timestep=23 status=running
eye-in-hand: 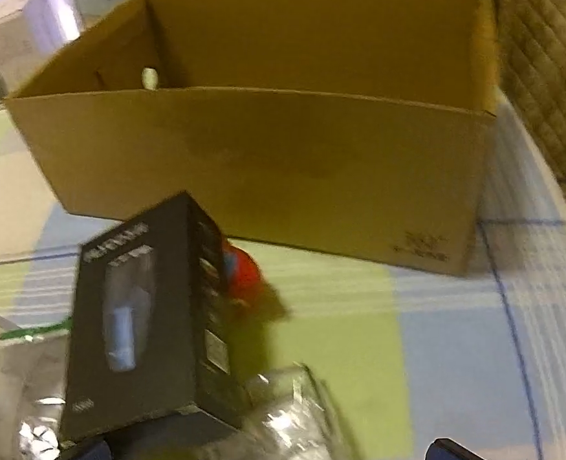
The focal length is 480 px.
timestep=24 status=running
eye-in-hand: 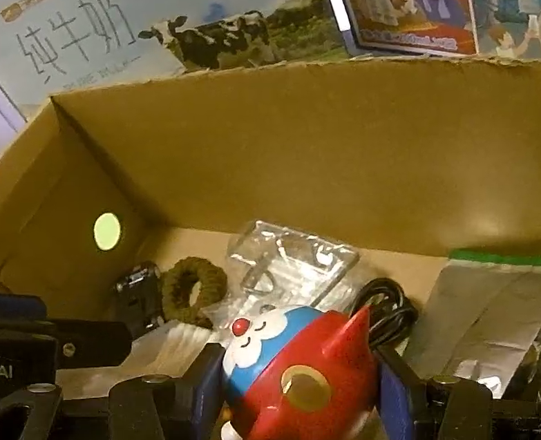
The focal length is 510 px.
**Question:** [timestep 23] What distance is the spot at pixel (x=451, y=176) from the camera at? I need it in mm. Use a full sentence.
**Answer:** The estimated depth of the spot at pixel (x=451, y=176) from the camera is 255mm.

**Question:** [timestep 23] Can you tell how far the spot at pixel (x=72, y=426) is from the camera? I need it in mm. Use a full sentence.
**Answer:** The scene depth at the spot at pixel (x=72, y=426) is 195mm.

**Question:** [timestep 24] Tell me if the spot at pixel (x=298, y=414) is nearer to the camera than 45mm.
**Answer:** No

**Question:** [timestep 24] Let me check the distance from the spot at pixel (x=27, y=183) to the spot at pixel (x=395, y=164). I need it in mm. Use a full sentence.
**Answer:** The direct distance between the spot at pixel (x=27, y=183) and the spot at pixel (x=395, y=164) works out to 205mm.

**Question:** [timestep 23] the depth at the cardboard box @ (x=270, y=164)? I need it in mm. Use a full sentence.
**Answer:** The camera is separated from the cardboard box @ (x=270, y=164) by 292mm.

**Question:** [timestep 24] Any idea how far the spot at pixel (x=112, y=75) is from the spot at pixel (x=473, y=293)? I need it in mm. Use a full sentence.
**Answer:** The direct distance between the spot at pixel (x=112, y=75) and the spot at pixel (x=473, y=293) works out to 304mm.

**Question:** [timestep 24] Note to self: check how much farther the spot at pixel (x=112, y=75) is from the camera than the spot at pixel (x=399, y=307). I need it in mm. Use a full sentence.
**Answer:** The camera's distance to the spot at pixel (x=112, y=75) is greater than its distance to the spot at pixel (x=399, y=307) by 137mm.

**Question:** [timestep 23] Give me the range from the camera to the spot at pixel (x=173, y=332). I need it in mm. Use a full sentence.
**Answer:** In camera coordinates, the spot at pixel (x=173, y=332) has a depth of 203mm.

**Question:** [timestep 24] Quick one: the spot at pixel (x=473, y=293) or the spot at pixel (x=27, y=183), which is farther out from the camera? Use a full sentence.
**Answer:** Between the spot at pixel (x=27, y=183) and the spot at pixel (x=473, y=293), the one lying at greater depth is the spot at pixel (x=27, y=183).

